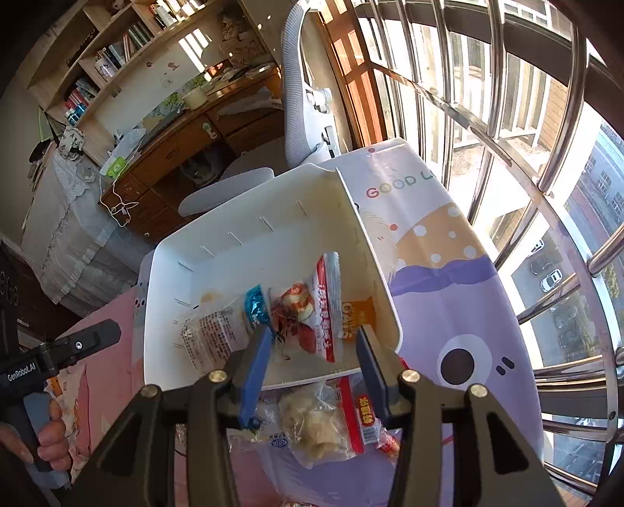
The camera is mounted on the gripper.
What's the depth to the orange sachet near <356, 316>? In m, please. 0.250 m from the camera.
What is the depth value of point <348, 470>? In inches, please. Approximately 7.7 in.
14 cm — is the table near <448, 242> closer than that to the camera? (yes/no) No
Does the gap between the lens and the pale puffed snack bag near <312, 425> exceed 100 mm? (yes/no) Yes
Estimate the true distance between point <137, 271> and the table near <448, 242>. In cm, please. Straight line: 170.4 cm.
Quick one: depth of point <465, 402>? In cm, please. The camera is 6.1 cm from point <465, 402>.
